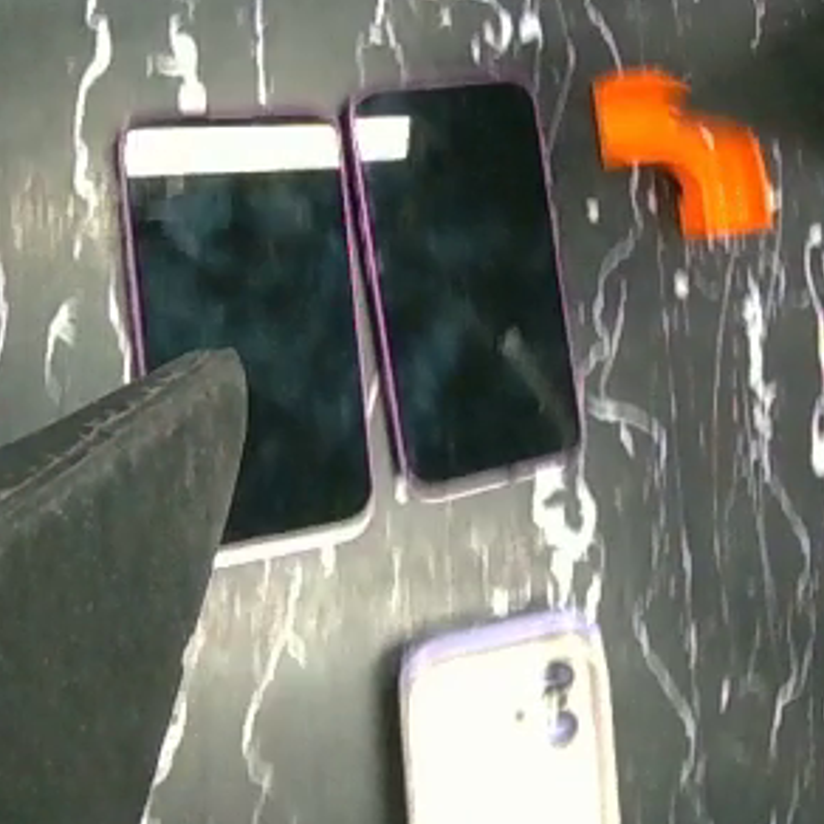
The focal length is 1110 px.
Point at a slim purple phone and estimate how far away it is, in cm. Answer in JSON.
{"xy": [447, 156], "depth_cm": 39.8}
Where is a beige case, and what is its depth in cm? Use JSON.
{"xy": [509, 805], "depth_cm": 38.2}
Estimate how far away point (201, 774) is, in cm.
35.4
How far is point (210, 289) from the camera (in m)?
0.361
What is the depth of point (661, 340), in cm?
44.1
